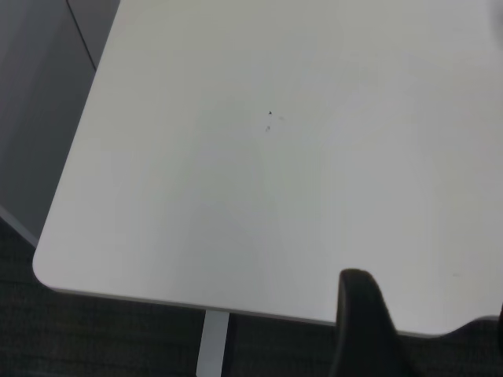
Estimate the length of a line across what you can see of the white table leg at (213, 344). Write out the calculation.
True span ≈ 6.6 cm
Endpoints: (201, 343), (224, 346)
Apparent span = √((224 - 201)² + (346 - 343)²) = 23 px
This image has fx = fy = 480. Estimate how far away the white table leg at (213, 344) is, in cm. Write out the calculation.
Distance = focal length × true span / apparent span = 480 × 6.6 / 23 = 137.7 cm
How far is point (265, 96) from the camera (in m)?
0.58
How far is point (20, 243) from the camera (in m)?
1.51
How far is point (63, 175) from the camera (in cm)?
54.2
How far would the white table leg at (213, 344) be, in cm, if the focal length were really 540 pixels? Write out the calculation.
Distance = focal length × true span / apparent span = 540 × 6.6 / 23 = 155.0 cm
